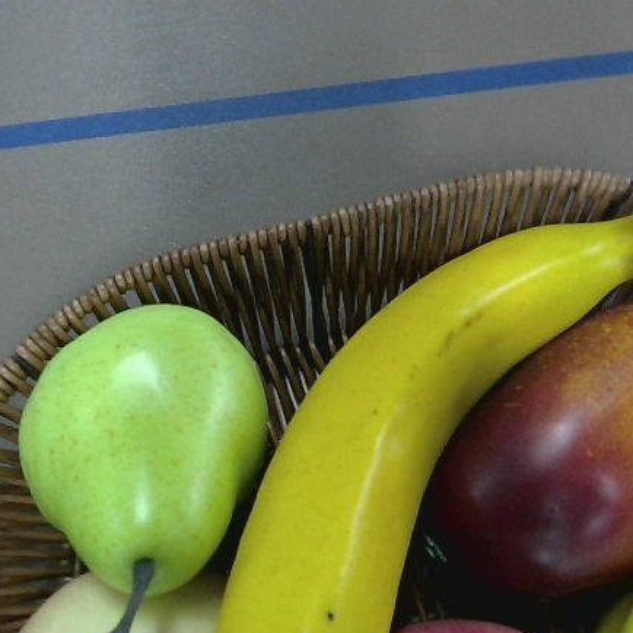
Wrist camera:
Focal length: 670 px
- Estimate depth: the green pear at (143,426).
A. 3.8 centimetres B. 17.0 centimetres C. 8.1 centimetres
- B. 17.0 centimetres
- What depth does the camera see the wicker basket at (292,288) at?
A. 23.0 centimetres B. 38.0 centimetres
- A. 23.0 centimetres
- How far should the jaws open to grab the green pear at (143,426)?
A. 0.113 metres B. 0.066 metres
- B. 0.066 metres
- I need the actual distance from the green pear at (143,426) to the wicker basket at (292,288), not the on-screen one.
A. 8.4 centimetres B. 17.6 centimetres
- A. 8.4 centimetres
